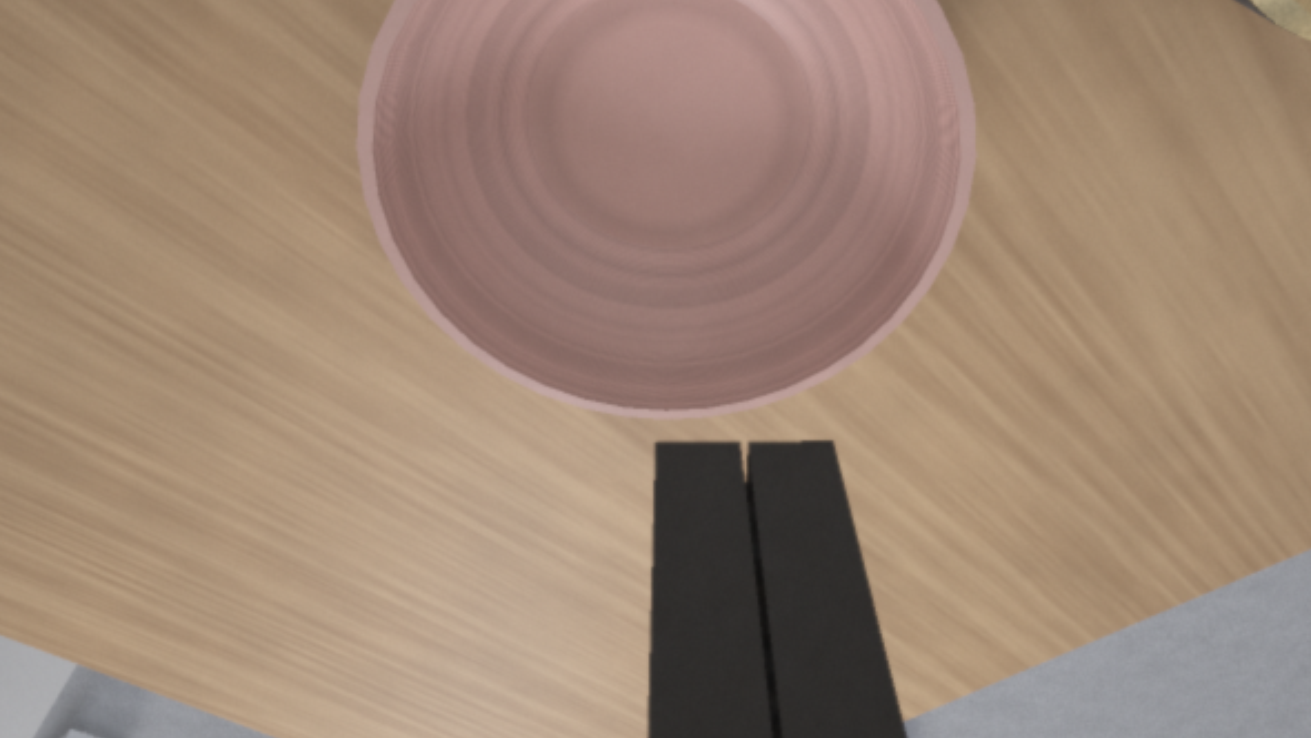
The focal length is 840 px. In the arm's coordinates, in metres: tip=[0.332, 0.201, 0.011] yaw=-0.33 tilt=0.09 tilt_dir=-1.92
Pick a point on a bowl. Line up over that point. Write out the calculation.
Bowl: pixel (665, 136)
Spot straight below the gripper: (714, 169)
Offset right in the image ≈ -0.011 m
Offset up in the image ≈ 0.009 m
Image right, in the arm's axes = (cos(yaw), sin(yaw)) = (cos(-0.33), sin(-0.33)) = (0.946, -0.324)
Image up, in the arm's axes = (-sin(yaw), cos(yaw)) = (0.324, 0.946)
Move = offset right × image right + offset up × image up = -0.011 × (0.946, -0.324) + 0.009 × (0.324, 0.946) = (-0.007, 0.012) m
Goal = tip + move = (0.332, 0.201) + (-0.007, 0.012) = (0.325, 0.213) m
Distance to move = √((-0.007)² + 0.012²) = 0.014 m
Already lined up (within 0.02 m)? 0.014 < 0.02, so yes
